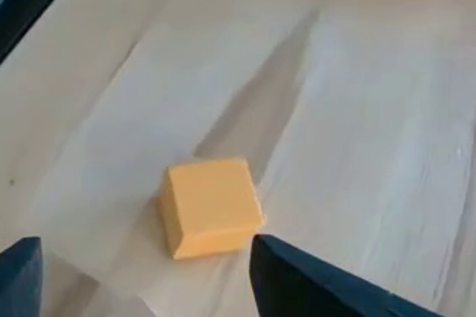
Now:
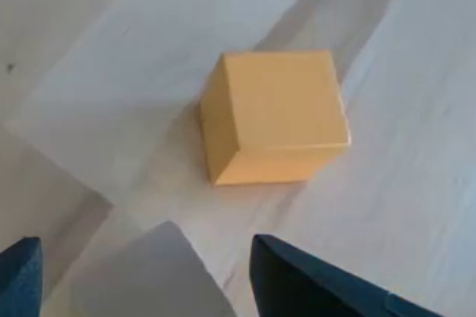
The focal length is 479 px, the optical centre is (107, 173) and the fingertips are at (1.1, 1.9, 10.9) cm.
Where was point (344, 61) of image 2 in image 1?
[262, 160]
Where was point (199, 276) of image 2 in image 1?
out of view
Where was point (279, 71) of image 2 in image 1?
[208, 177]
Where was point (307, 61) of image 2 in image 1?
[228, 166]
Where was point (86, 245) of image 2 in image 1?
[81, 316]
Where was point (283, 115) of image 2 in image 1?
[214, 209]
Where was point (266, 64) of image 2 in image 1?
[199, 171]
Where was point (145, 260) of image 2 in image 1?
out of view
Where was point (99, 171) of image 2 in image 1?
[87, 257]
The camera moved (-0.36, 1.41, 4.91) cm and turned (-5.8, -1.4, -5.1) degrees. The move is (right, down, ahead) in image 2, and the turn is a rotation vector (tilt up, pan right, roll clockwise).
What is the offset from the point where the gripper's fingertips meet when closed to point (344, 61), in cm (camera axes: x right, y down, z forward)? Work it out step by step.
In image 1: (262, 160)
Lens distortion: small
Corrected for the turn = (262, 160) rotated by (5.8, 1.4, 5.1) degrees = (279, 126)
Disparity in x = 279 - 344 = -65 px
Pixels from centre = 279 - 107 = 172 px
Depth = (focal length · move right - pixels from centre · move ahead) / disparity = (479 · (-0.36) - 172 · 4.91) / (-65) = (-172.44 - 844.52) / (-65) = -1016.96 / (-65) = 15.6 cm
Right of the camera = (x - centre x) · depth / focal length = (344 - 107) · 15.6 / 479 = 7.7 cm
Down from the camera = (y - centre y) · depth / focal length = (61 - 173) · 15.6 / 479 = -3.6 cm
From the fingertips = (right, down, depth) - fingertips = (7.7, -3.6, 15.6) - (1.1, 1.9, 10.9) = (6.6, -5.5, 4.7) cm
Is that point where the fingertips would close? no
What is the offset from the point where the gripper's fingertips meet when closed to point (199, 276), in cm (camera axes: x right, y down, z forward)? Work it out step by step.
In image 1: out of view, so can't triangulate
Depth by eye ≈ 10.9 cm
Right of the camera = (x - centre x) · depth / focal length = (199 - 107) · 10.9 / 479 = 2.1 cm
Down from the camera = (y - centre y) · depth / focal length = (276 - 173) · 10.9 / 479 = 2.3 cm
From the fingertips = (right, down, depth) - fingertips = (2.1, 2.3, 10.9) - (1.1, 1.9, 10.9) = (1.0, 0.4, 0.0) cm
Is that point where the fingertips would close? yes
